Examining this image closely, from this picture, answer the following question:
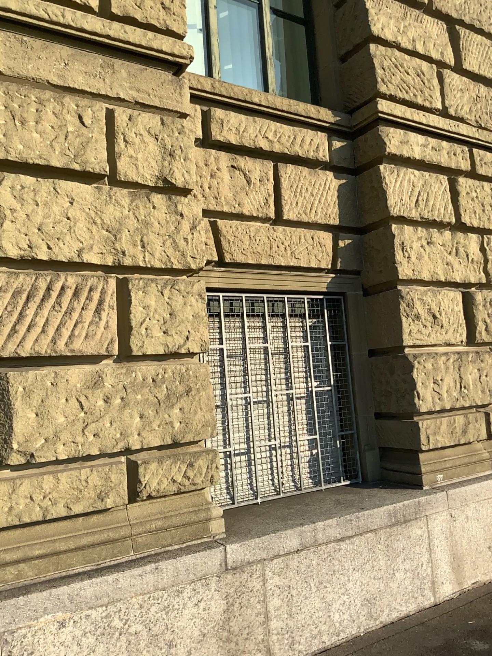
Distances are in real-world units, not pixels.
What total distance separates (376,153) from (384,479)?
260 centimetres

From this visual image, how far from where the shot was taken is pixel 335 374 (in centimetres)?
453

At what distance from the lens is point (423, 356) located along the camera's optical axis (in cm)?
423

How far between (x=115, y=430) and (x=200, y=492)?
632 millimetres

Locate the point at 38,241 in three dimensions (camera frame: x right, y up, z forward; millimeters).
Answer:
(-1063, 412, 2805)

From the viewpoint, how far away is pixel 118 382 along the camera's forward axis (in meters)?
2.90

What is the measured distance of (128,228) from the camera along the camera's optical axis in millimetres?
3084

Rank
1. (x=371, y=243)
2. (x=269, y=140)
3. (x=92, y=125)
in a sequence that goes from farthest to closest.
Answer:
(x=371, y=243)
(x=269, y=140)
(x=92, y=125)

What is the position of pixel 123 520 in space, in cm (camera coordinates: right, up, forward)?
(-64, -104, 286)

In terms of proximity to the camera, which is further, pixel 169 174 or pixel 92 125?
pixel 169 174

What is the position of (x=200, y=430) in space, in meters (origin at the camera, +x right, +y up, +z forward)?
(-0.26, -0.63, 3.12)

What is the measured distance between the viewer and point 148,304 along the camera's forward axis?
3.07 metres

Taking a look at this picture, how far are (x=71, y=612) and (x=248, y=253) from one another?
249 cm

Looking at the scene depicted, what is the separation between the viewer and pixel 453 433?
4273 millimetres

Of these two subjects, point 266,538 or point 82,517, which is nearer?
point 82,517

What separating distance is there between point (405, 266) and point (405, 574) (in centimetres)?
223

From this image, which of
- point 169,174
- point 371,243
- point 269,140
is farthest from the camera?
point 371,243

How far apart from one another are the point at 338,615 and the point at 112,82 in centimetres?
347

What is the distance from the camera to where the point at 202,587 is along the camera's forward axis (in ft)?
9.43

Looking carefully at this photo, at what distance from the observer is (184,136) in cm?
341

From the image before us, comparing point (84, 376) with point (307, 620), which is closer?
point (84, 376)

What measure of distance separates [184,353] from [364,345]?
6.21 feet

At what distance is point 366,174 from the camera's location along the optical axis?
4445 millimetres
